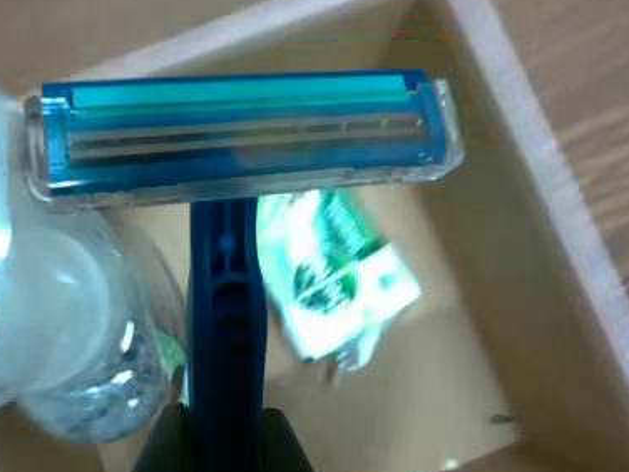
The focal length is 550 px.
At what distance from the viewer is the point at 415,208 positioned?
26.2 cm

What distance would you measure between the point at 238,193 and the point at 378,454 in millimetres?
210

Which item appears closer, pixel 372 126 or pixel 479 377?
pixel 372 126

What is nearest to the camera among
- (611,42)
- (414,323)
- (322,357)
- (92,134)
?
(92,134)

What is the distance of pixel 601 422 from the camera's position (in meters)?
0.192

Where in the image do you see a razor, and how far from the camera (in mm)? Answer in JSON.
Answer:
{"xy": [240, 134], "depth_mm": 66}

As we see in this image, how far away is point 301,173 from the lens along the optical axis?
0.070 metres

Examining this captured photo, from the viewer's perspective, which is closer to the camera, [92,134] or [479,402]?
[92,134]

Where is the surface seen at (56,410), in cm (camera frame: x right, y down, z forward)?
(-6.3, 4.3, 12.5)

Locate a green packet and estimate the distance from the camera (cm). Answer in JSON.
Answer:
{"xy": [340, 271], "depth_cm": 22.4}

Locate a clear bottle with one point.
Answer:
(32, 320)

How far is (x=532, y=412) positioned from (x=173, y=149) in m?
0.220

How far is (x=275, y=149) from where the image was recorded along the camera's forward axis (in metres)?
0.068

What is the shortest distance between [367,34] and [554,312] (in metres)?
0.112

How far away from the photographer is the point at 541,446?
24.2 centimetres

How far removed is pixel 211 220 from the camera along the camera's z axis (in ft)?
0.245

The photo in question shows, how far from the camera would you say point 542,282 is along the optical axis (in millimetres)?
192

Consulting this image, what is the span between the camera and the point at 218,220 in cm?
7.5

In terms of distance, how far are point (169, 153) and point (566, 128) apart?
254 millimetres

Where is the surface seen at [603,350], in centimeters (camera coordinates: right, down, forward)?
(8.5, 3.4, 17.6)
